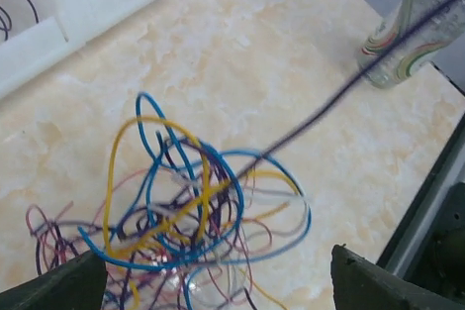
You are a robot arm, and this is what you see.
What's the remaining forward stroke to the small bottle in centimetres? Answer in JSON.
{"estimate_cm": 28.6}

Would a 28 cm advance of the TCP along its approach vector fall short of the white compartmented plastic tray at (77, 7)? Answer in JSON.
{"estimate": false}

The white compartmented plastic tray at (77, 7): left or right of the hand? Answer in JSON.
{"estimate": "left"}

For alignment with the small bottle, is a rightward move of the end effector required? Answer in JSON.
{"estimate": true}

